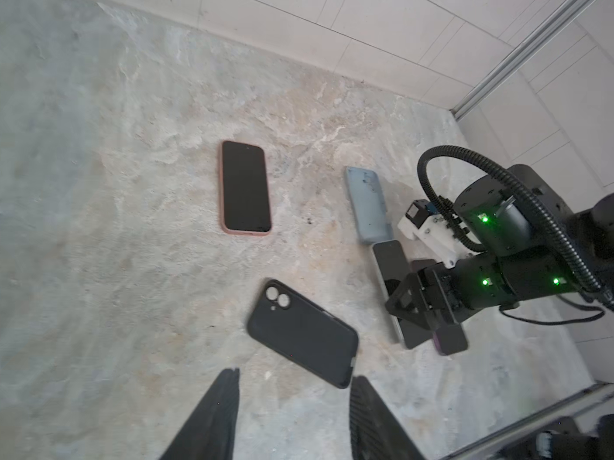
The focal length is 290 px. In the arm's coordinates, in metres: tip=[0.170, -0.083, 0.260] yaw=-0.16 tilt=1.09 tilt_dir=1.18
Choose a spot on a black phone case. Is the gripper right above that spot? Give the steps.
Black phone case: at (297, 331)
Where the gripper would land: (183, 409)
Error right in the picture ≈ 0.126 m
Error up in the picture ≈ 0.080 m
Picture right, in the arm's axes = (cos(yaw), sin(yaw)) = (cos(-0.16), sin(-0.16)) = (0.987, -0.159)
Picture up, in the arm's axes = (-sin(yaw), cos(yaw)) = (0.159, 0.987)
Move = error right × picture right + error up × picture up = 0.126 × (0.987, -0.159) + 0.080 × (0.159, 0.987) = (0.137, 0.059) m
Target = tip + move = (0.170, -0.083) + (0.137, 0.059) = (0.307, -0.024) m
Length of the move = √(0.137² + 0.059²) = 0.149 m
Lined up (within 0.02 m)? 0.149 ≥ 0.02, so no
